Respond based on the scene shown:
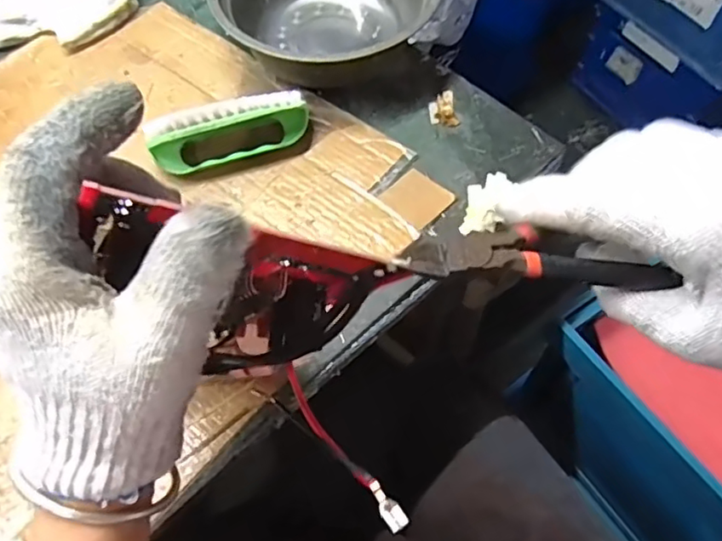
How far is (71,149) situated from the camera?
0.635ft

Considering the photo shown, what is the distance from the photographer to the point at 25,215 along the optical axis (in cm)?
18.5

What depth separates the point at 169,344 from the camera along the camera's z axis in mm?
192

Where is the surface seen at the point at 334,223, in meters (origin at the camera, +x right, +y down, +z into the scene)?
(-0.021, -0.035, 0.451)

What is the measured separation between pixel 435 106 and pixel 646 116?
1163mm

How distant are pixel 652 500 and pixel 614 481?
7.1 cm

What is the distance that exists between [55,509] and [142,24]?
48.3 centimetres

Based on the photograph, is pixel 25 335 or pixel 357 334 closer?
pixel 25 335

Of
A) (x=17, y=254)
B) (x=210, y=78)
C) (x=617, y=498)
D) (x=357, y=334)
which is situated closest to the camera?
(x=17, y=254)

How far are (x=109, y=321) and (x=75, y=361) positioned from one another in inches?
0.65

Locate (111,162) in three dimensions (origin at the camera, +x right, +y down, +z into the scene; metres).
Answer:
(-0.093, -0.040, 0.221)

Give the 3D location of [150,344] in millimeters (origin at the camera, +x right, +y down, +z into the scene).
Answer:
(-68, 24, 189)

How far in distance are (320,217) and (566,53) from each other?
1.28m

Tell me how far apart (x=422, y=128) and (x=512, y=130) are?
0.07 meters

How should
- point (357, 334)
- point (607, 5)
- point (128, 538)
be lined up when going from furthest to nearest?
point (607, 5) → point (357, 334) → point (128, 538)

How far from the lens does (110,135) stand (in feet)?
0.66

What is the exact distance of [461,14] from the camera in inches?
40.14

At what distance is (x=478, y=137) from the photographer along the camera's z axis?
0.50m

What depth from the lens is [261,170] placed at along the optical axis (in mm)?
475

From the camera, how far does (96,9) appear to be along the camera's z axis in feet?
1.78

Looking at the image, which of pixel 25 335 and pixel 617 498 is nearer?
pixel 25 335

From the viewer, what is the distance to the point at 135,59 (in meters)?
0.54

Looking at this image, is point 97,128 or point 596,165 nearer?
point 97,128
